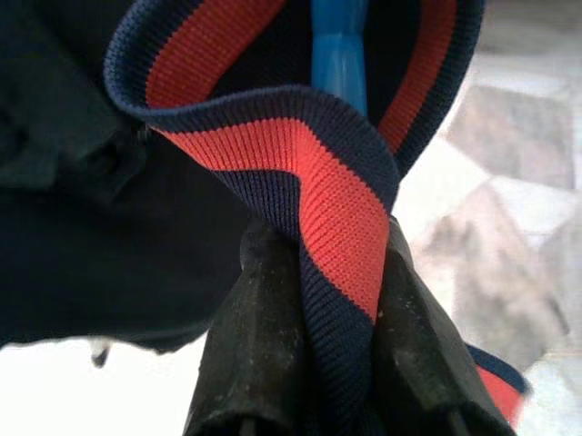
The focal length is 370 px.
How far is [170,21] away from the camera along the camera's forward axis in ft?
0.20

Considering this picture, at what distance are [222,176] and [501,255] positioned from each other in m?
0.82

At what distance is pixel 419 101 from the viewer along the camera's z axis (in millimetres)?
81

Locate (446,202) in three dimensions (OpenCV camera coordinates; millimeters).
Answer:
(350, -42, 821)

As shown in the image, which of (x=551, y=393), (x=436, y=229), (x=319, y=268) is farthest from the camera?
(x=436, y=229)

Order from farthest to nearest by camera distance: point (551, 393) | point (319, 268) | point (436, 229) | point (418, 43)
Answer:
point (436, 229) → point (551, 393) → point (418, 43) → point (319, 268)

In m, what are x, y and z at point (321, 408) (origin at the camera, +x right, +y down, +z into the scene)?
(0.005, 0.030, 0.057)

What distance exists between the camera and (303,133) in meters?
0.06

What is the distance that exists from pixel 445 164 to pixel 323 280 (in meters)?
0.89

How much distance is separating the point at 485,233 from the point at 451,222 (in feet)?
0.23

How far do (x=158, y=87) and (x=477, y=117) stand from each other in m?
0.98

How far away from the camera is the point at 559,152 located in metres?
0.81

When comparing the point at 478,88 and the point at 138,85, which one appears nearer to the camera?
the point at 138,85

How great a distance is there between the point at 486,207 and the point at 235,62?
0.84 metres

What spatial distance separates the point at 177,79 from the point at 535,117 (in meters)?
1.01

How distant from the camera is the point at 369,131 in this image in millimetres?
55

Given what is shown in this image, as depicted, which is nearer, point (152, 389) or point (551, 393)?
point (551, 393)

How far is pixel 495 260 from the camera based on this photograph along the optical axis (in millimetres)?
745

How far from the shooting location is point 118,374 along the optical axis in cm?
83.8

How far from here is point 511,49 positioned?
3.092 ft

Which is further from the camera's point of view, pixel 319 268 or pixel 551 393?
pixel 551 393

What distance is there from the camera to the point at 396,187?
60mm

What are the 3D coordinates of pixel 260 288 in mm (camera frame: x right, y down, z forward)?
(-5, 11, 61)
